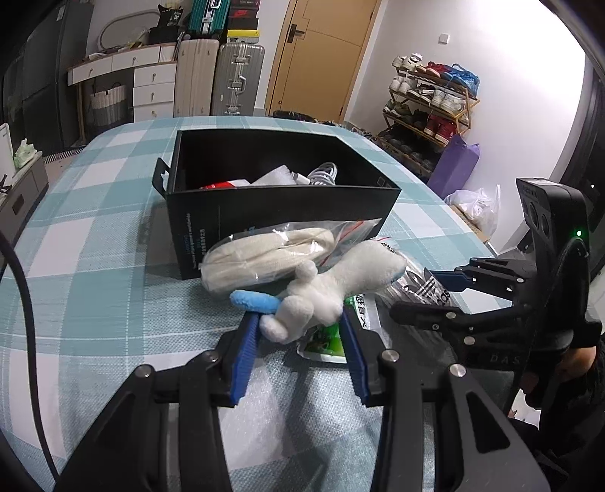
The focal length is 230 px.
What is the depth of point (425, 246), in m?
0.267
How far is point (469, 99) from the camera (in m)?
0.965
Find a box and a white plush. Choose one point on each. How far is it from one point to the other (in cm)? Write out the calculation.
Box: pixel (202, 217), depth ≈ 12.7 cm
White plush: pixel (314, 301), depth ≈ 11.3 cm
Difference across the image ≈ 7.8 cm
Depth difference = 12.7 - 11.3 = 1.4 cm
Straight-line distance = √(difference across the image² + depth difference²) = √(7.8² + 1.4²) = 7.9 cm
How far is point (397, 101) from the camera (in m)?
1.463
